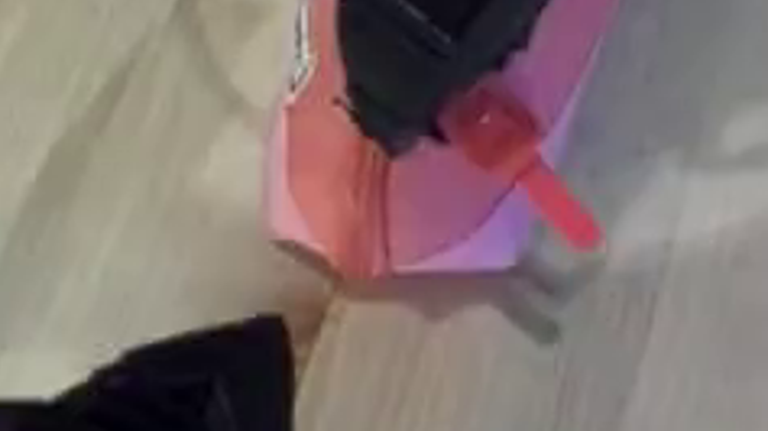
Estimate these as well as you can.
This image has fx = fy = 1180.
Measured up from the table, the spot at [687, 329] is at 0.0 cm.
